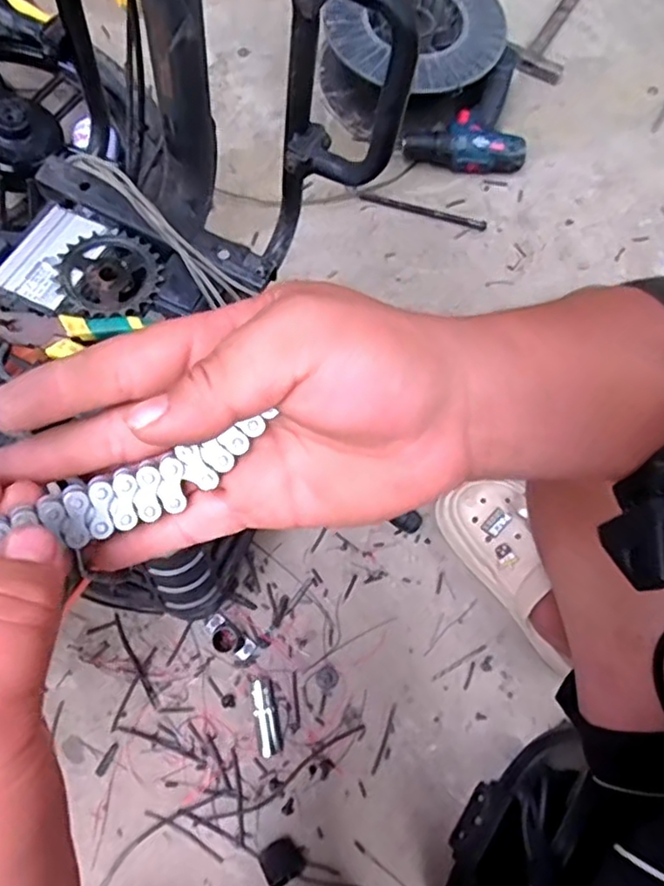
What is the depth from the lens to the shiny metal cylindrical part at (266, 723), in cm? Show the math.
Edges: (258, 678), (271, 757)
Real size parallel to the image plane ~ 8.9 cm
Size in the image = sqrt((271 - 258)**2 + (757 - 678)**2) = 80 px
Focal length ~ 640 px
Distance from the camera = focal length * real size / size in the image = 640 * 8.9 / 80 = 71.2 cm
